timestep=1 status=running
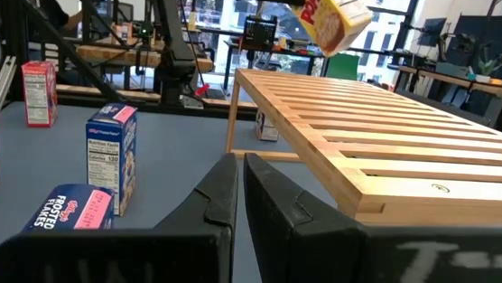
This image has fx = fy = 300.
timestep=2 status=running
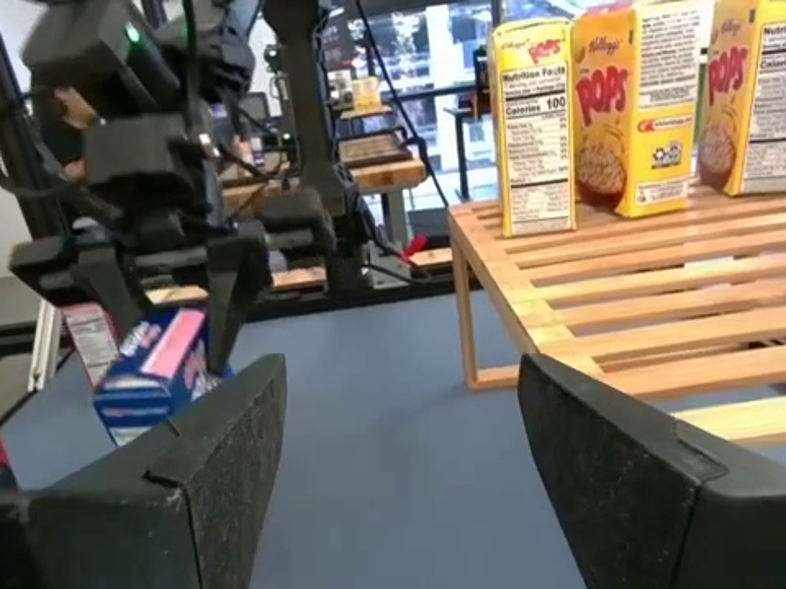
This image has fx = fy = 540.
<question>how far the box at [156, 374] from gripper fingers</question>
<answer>17.8 centimeters</answer>
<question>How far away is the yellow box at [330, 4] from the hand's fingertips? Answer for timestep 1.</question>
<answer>35.8 centimeters</answer>
